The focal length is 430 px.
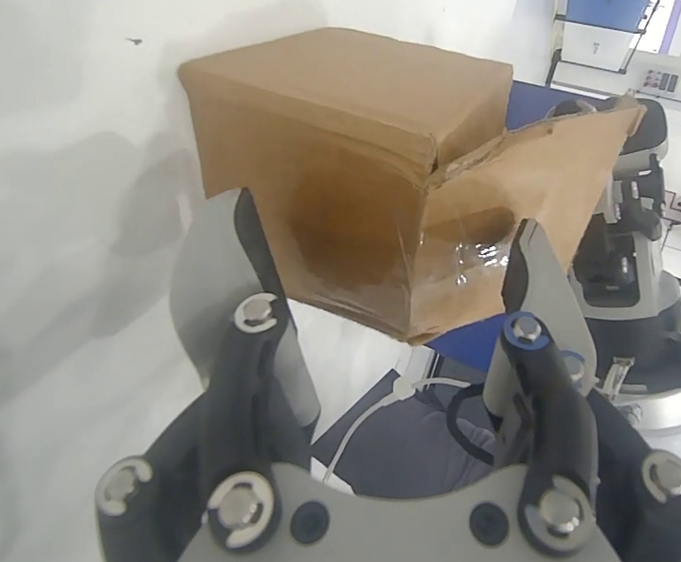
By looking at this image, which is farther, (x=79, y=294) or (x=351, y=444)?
(x=351, y=444)

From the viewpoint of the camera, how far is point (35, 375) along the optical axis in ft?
0.411

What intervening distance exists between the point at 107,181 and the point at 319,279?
6.5cm

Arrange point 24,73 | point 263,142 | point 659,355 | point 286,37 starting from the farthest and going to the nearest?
point 659,355, point 286,37, point 263,142, point 24,73

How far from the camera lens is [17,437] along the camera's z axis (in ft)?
0.419

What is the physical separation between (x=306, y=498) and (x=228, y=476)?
0.014m

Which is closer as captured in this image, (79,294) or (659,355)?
(79,294)

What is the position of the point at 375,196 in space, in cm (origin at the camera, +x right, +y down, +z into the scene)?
(0.9, -2.2, 11.2)

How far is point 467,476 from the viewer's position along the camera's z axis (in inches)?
28.39

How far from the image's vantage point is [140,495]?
3.06 inches

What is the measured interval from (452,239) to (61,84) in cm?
10.4

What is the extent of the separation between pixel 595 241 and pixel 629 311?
4.5 centimetres

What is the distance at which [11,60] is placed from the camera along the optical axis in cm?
8.9

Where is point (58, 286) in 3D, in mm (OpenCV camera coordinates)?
(-74, 1, 121)

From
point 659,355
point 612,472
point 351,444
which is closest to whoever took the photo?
point 612,472

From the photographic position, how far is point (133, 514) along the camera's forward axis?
7.6cm

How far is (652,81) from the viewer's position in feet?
14.831

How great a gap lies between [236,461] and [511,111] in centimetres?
54.6

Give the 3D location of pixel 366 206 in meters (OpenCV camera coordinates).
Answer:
(0.007, -0.020, 0.115)

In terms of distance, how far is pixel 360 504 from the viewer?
66 millimetres

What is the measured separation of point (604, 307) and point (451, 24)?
236mm

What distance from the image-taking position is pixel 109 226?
126mm

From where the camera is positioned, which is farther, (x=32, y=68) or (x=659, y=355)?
(x=659, y=355)
